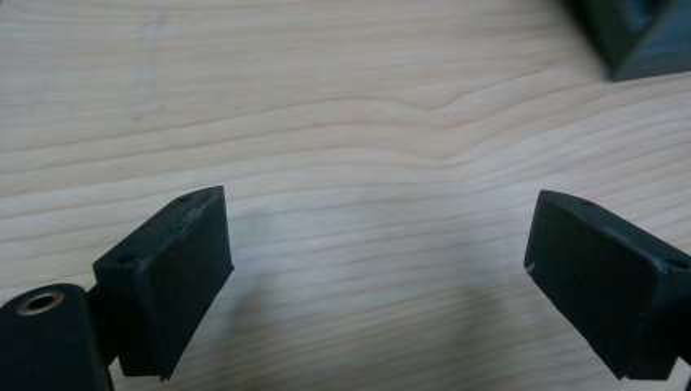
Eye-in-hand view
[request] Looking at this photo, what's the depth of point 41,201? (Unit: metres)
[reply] 0.127 m
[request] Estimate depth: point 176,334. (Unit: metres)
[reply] 0.070 m
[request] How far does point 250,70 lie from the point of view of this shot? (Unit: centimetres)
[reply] 16.2 cm
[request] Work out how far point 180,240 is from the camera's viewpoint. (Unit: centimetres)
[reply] 7.2 cm
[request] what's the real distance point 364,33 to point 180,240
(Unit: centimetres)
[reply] 14.4 cm
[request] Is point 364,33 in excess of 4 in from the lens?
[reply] Yep
